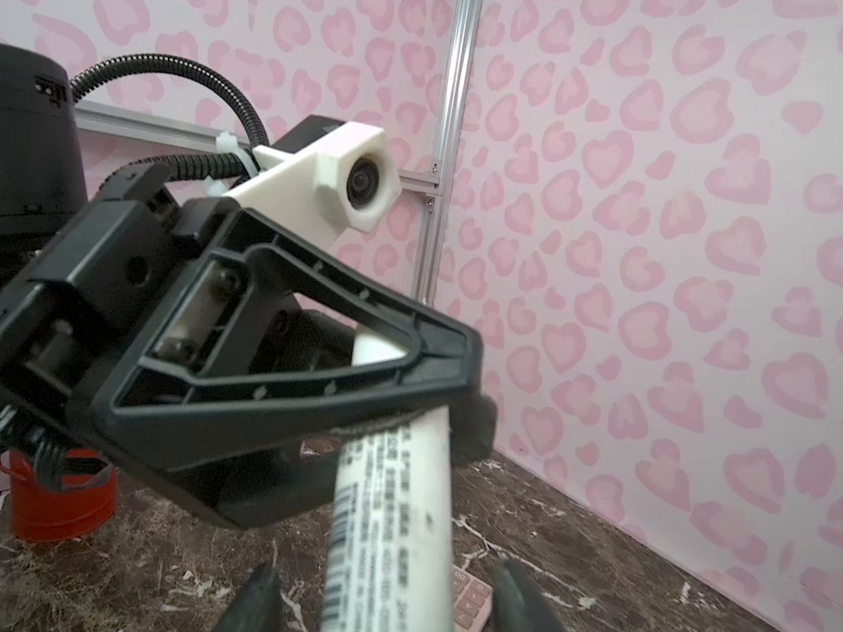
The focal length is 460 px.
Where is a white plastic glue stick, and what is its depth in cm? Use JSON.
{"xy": [386, 616], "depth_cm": 7.5}
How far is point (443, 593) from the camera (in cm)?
8.0
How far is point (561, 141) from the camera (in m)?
0.709
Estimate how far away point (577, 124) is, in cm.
69.1
